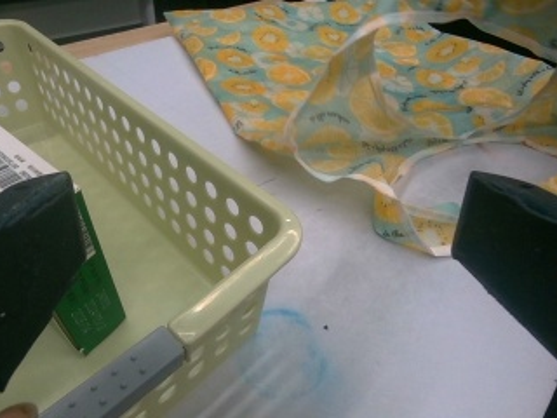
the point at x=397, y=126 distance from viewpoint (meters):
0.332
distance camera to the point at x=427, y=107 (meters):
0.393
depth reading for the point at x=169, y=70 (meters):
0.408
